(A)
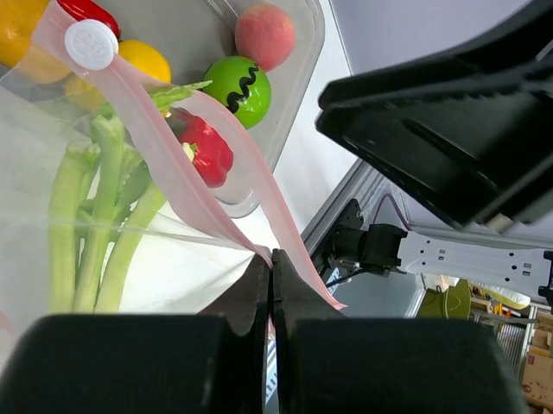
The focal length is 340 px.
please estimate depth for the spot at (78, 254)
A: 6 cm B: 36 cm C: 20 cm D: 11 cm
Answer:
C
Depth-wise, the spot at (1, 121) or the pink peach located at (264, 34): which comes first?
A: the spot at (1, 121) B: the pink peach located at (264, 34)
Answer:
A
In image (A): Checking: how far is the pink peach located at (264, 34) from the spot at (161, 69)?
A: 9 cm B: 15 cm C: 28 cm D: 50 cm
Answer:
B
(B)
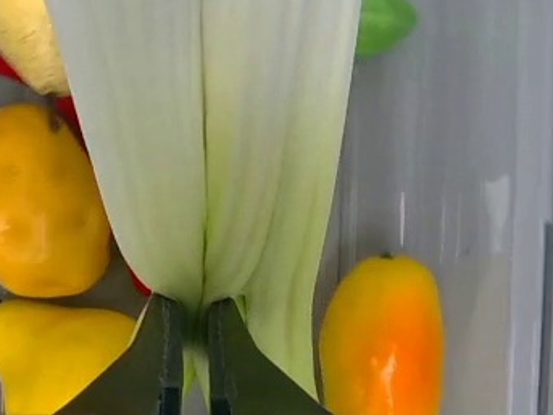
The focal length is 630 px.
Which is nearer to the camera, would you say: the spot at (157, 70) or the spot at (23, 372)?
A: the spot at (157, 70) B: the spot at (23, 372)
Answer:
A
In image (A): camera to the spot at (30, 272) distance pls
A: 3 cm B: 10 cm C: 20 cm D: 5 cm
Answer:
C
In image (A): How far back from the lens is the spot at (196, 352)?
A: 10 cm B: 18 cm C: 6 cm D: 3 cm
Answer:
D
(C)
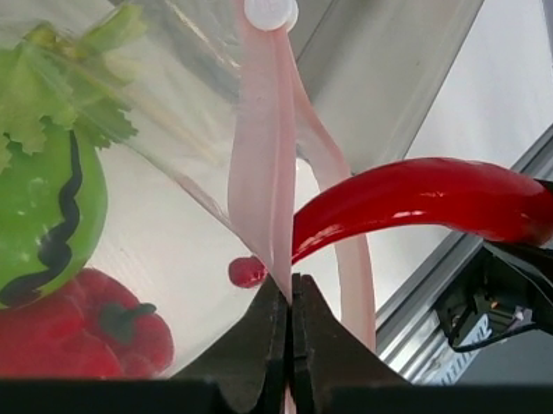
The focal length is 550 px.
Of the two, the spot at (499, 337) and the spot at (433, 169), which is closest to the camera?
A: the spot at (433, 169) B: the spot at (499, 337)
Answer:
A
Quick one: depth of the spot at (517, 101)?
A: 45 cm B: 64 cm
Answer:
B
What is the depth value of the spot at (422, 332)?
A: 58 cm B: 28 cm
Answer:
A
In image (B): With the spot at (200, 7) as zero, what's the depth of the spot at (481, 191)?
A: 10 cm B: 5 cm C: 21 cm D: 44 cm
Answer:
C
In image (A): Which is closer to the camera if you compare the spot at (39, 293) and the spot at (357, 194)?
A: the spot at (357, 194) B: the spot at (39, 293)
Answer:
B
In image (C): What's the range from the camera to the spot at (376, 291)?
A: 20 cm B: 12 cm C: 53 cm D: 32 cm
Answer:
C
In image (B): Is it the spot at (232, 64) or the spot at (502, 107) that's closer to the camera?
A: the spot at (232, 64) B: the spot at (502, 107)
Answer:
A
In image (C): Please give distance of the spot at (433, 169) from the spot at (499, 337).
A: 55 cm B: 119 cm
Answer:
A
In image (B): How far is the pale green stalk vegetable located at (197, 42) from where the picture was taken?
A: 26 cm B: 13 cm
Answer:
B
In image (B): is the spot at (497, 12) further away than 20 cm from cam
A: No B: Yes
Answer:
B
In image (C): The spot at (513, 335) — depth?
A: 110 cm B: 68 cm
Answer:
B
